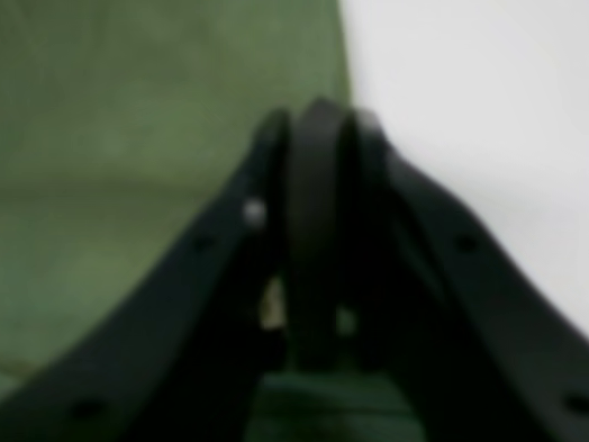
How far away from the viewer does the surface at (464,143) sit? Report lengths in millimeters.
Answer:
roughly 158mm
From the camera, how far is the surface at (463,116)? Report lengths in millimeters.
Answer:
roughly 159mm
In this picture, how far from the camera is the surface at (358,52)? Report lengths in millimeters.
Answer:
roughly 167mm
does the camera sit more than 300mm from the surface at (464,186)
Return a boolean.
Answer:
false
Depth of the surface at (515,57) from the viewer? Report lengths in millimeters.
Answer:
roughly 159mm
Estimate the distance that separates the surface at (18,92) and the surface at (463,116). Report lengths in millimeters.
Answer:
roughly 119mm
